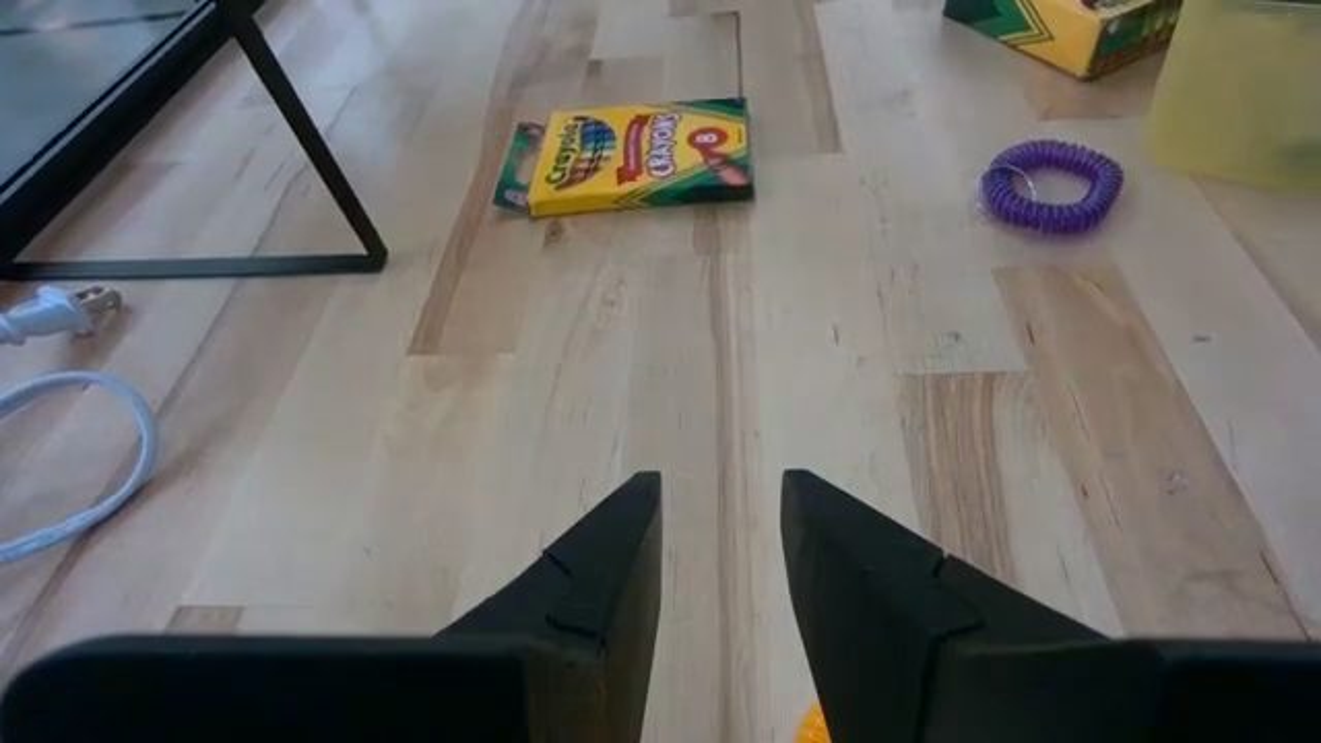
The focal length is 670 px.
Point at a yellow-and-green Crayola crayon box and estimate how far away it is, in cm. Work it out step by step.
Position in the image: (630, 155)
Opposite edges: (503, 167), (748, 147)
Size in the image = √((748 - 503)² + (167 - 147)²) = 246 px
True size ≈ 11.4 cm
Distance from the camera = focal length · true size / size in the image = 670 · 11.4 / 246 = 31.0 cm
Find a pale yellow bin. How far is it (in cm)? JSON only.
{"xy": [1235, 104], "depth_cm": 23.0}
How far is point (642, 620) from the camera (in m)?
0.08
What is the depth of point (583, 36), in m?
0.41
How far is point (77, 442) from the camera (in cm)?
24.6
